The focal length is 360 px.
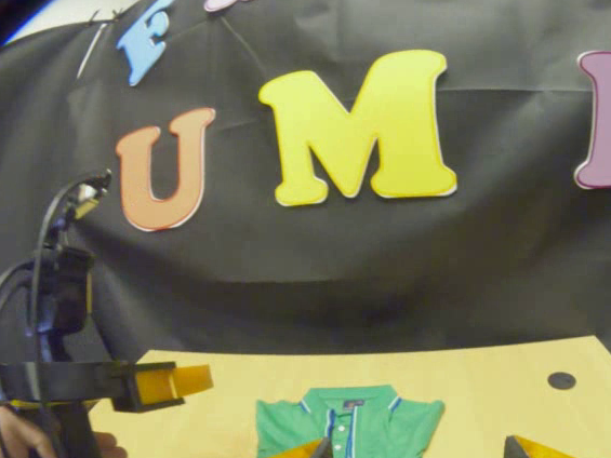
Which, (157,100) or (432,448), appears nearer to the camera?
(432,448)

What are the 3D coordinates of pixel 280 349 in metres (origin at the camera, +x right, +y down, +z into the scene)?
(-0.066, 0.305, 0.778)

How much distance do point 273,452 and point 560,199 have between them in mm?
656

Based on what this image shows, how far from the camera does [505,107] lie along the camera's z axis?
0.496m

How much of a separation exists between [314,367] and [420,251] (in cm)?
33.4

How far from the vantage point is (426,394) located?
492mm

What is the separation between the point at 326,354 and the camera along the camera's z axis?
0.740 m

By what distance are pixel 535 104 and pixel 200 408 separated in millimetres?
854

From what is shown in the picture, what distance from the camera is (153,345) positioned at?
3.066ft

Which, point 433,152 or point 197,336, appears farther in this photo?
point 197,336

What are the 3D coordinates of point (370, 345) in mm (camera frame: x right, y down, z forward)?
(132, 272, 695)

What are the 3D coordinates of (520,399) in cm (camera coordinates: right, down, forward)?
(32.3, 28.6, 40.9)

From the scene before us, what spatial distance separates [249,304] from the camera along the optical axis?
773 mm

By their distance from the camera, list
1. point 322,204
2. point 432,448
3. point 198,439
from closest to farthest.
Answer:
point 432,448 → point 198,439 → point 322,204

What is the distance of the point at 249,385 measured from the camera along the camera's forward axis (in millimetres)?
638

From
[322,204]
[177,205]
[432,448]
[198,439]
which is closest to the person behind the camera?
[432,448]

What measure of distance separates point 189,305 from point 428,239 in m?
0.589

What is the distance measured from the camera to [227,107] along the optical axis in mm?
698

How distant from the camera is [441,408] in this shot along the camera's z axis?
1.430 ft

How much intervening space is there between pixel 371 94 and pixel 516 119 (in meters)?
0.245

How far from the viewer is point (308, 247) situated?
0.690 m

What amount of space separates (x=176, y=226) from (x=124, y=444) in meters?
0.531

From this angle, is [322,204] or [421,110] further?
[322,204]
